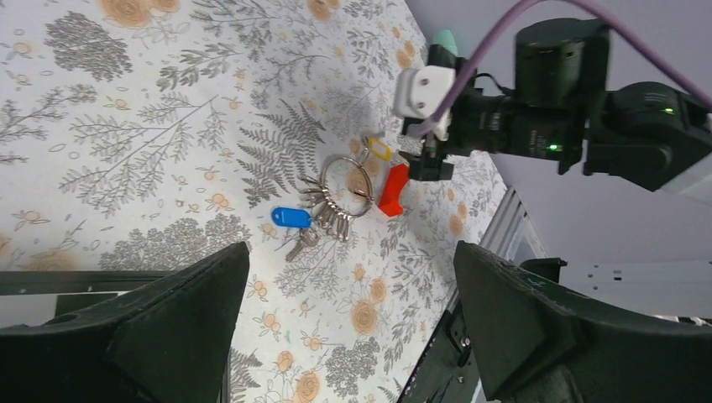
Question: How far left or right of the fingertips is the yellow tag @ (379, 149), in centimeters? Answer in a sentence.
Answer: The arm's lateral step to align the jaws with the yellow tag @ (379, 149) is 3 cm right.

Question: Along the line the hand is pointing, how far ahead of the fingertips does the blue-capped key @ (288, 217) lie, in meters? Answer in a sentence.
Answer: Ignoring sideways offset, the blue-capped key @ (288, 217) is ahead of the fingertips along the approach axis by 0.16 m.

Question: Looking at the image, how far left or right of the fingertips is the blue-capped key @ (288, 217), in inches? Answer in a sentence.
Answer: To be in line with the blue-capped key @ (288, 217), the fingertips should slide 3 in left.

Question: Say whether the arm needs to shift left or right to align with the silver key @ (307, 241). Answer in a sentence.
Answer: Measured against the claw, the silver key @ (307, 241) lies left.

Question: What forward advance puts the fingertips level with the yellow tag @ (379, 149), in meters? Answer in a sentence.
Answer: In the gripper's forward direction, the gap from the tips to the yellow tag @ (379, 149) measures 0.32 m.

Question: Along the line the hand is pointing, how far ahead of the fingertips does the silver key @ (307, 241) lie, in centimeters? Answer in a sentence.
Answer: In the gripper's forward direction, the gap from the tips to the silver key @ (307, 241) measures 15 cm.

